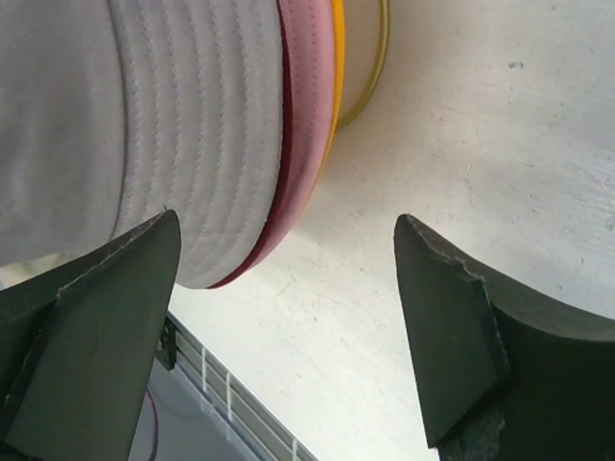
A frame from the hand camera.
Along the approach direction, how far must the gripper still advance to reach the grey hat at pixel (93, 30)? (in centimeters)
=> Estimated 5 cm.
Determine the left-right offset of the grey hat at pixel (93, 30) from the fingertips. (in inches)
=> Around 2 in left.
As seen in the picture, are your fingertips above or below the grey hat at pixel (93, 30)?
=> The fingertips appear below the grey hat at pixel (93, 30) in the picture.
